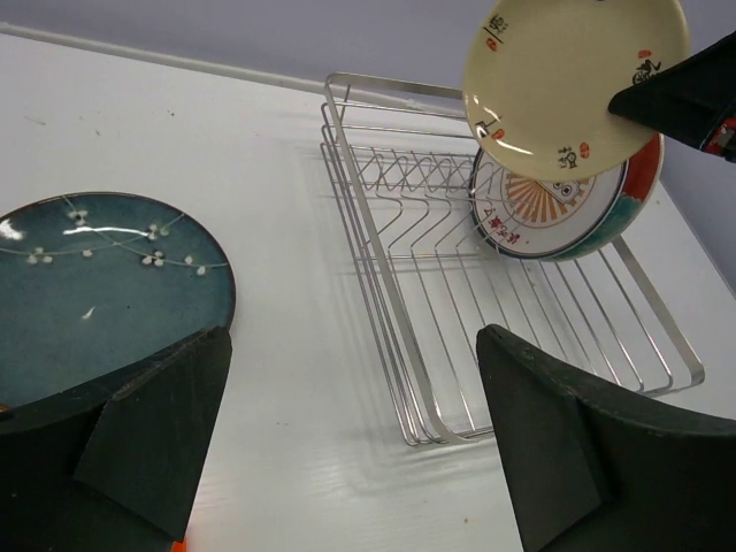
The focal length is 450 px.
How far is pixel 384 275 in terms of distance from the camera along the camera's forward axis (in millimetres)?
402

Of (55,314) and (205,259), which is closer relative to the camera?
(55,314)

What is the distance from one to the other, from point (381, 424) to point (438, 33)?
1.743 ft

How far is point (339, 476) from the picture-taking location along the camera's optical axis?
0.376 metres

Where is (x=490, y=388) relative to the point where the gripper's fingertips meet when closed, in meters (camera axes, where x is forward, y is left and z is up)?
(-0.013, -0.042, -0.016)

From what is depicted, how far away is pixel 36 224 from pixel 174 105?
0.224 metres

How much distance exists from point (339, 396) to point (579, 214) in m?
0.312

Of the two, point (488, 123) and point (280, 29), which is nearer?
point (488, 123)

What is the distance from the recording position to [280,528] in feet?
1.119

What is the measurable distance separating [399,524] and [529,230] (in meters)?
0.342

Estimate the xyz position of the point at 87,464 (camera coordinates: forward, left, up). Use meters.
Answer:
(0.076, 0.048, -0.031)

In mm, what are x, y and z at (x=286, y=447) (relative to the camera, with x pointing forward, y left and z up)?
(372, 70, -137)

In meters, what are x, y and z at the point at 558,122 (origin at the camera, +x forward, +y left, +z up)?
(0.334, -0.140, 0.120)

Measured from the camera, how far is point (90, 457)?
76 mm

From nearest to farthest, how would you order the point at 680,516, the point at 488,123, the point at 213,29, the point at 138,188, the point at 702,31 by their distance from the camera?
the point at 680,516 < the point at 488,123 < the point at 138,188 < the point at 213,29 < the point at 702,31

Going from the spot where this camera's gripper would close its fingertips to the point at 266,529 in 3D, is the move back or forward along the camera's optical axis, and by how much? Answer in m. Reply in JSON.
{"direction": "forward", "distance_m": 0.188}

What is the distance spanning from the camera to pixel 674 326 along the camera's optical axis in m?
0.457

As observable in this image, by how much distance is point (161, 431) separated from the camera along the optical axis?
10.2 centimetres

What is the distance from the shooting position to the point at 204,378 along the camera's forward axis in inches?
5.00

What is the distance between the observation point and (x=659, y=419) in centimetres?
6.8

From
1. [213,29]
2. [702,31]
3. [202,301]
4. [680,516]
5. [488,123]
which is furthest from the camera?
[702,31]

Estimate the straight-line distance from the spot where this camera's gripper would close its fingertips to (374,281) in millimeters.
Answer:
338

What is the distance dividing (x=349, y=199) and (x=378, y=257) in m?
0.153

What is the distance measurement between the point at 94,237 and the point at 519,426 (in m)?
0.409

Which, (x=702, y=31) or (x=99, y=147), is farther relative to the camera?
(x=702, y=31)

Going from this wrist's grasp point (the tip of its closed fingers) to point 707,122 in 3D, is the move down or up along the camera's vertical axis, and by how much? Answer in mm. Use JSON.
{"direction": "up", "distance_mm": 113}

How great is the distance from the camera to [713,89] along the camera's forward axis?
265 mm
